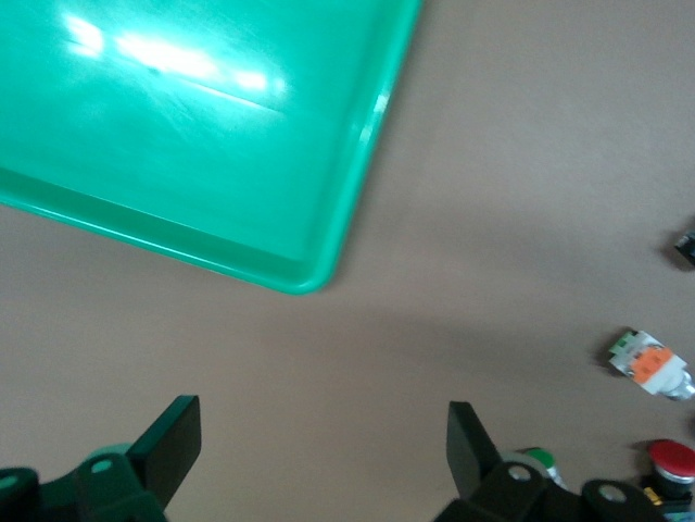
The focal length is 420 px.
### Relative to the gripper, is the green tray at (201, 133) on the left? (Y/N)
Y

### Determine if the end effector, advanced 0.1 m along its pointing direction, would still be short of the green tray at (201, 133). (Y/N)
Y

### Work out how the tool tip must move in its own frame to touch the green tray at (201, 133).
0.103 m left, 0.148 m up, 0.166 m forward

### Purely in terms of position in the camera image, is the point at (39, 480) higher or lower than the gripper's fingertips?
lower

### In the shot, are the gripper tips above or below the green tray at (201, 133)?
below

